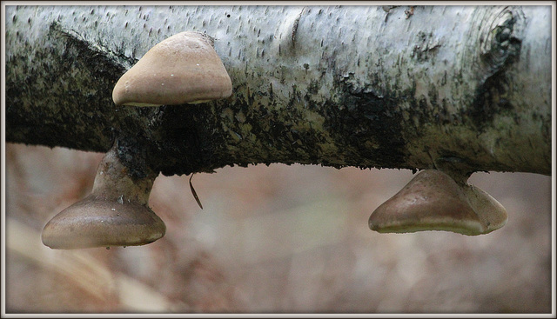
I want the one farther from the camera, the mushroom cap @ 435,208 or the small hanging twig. The small hanging twig
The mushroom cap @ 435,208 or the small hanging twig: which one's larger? The mushroom cap
